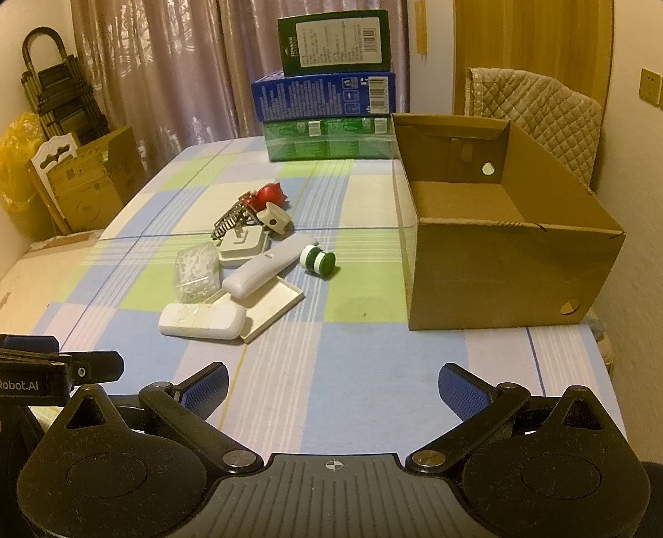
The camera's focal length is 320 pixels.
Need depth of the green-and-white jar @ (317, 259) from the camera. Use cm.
38.1 cm.
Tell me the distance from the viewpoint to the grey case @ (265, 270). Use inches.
14.9 in.
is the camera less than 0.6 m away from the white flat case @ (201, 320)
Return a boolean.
True
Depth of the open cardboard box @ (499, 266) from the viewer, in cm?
25.2 cm.
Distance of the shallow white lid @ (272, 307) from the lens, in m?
0.363 m.
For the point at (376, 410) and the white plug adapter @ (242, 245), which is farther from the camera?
The white plug adapter @ (242, 245).
